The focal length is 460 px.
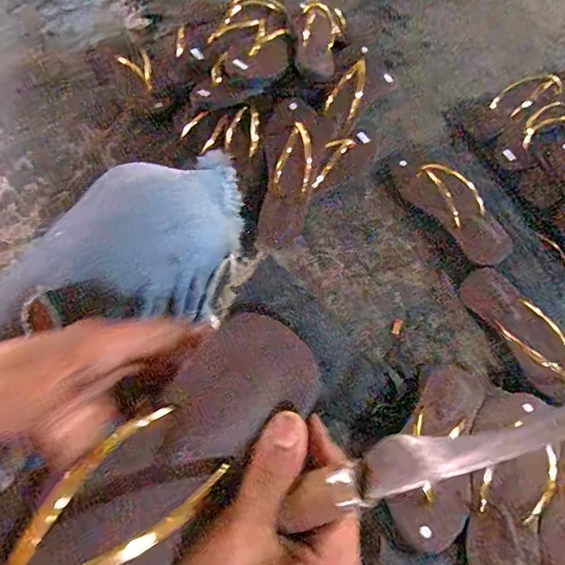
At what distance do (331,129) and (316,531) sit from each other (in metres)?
0.70

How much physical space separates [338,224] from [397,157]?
17.5 cm

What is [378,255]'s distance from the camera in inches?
30.10

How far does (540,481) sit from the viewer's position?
0.53 meters

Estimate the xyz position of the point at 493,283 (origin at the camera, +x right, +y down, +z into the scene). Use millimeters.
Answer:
(339, 2, 740)

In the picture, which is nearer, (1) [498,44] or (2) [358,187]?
(2) [358,187]

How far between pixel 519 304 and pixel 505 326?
1.94 inches

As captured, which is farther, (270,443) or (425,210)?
(425,210)

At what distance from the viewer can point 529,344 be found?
679mm

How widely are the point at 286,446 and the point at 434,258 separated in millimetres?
590

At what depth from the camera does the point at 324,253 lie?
75.9cm

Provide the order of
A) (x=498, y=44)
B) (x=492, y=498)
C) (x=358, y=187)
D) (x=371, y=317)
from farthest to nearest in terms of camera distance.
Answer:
(x=498, y=44)
(x=358, y=187)
(x=371, y=317)
(x=492, y=498)

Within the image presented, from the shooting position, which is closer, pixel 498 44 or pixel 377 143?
pixel 377 143

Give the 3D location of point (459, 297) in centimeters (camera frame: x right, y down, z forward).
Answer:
(28.2, 2.4, 73.0)

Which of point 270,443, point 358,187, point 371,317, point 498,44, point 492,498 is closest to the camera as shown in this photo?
point 270,443

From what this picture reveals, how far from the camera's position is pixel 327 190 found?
78.8cm

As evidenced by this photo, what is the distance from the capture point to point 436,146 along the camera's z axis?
33.04 inches

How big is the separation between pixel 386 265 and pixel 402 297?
60mm

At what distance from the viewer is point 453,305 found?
28.52 inches

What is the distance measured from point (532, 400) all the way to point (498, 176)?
0.41 meters

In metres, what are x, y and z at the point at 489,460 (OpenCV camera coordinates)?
(0.250, 0.215, 0.554)

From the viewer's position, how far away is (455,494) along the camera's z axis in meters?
0.54

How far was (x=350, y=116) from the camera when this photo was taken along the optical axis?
82.4cm
